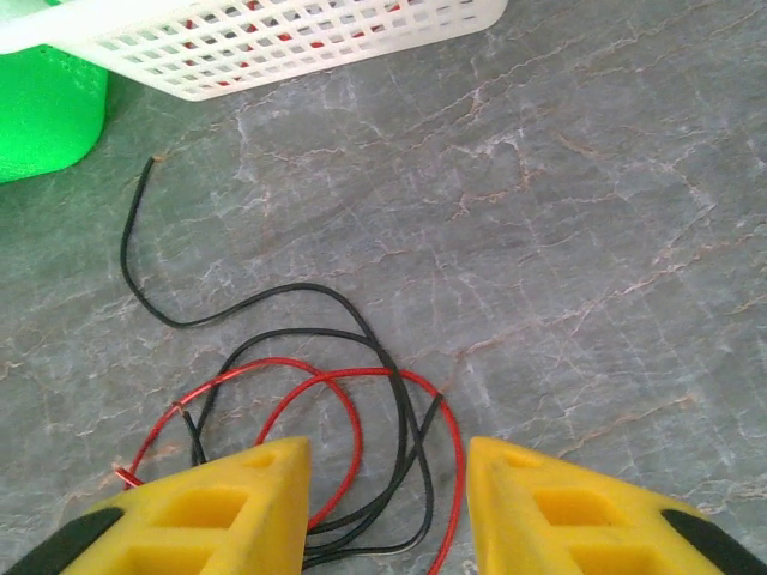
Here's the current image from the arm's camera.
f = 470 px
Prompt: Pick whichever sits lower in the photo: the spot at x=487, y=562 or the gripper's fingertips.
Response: The spot at x=487, y=562.

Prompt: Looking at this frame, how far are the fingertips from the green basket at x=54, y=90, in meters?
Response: ~0.285 m.

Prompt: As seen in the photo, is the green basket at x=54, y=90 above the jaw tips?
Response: Yes.

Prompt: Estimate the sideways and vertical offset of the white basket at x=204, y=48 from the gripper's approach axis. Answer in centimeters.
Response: Left by 8.7 cm, then up by 7.6 cm.

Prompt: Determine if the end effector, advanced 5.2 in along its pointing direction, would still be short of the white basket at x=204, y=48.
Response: Yes.

